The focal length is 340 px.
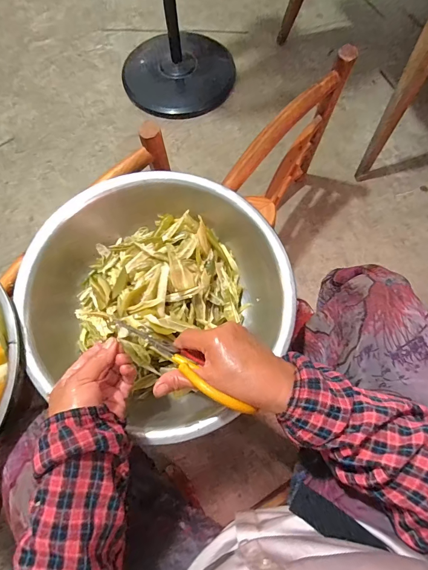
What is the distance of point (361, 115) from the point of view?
114.2 centimetres

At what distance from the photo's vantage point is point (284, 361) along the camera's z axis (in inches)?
14.13

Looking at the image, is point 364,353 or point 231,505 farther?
point 231,505

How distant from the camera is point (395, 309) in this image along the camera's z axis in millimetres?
405

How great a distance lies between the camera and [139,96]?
1.20 metres

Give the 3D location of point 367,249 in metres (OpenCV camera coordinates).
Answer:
(0.445, -0.104, 0.998)

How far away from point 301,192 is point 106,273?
741 millimetres

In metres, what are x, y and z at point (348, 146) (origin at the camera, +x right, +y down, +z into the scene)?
(0.436, -0.450, 1.115)

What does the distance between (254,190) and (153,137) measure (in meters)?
0.51

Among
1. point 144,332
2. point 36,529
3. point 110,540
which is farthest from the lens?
point 144,332

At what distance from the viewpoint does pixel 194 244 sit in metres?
0.53

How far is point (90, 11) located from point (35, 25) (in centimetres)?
22.2

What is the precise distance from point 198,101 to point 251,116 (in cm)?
19.4

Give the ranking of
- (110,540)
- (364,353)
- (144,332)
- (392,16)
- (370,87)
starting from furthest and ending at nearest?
1. (392,16)
2. (370,87)
3. (144,332)
4. (364,353)
5. (110,540)

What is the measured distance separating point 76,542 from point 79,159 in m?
1.10

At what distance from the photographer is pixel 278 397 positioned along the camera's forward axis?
1.070 ft

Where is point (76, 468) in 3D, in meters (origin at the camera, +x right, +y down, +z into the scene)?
(-0.117, 0.157, 0.293)

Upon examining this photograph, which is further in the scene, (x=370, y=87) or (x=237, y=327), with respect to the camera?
(x=370, y=87)

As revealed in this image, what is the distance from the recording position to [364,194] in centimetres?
107.0

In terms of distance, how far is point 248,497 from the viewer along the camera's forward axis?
0.79 m

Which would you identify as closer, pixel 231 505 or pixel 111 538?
pixel 111 538

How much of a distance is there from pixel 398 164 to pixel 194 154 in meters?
0.64

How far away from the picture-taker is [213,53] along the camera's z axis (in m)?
1.23
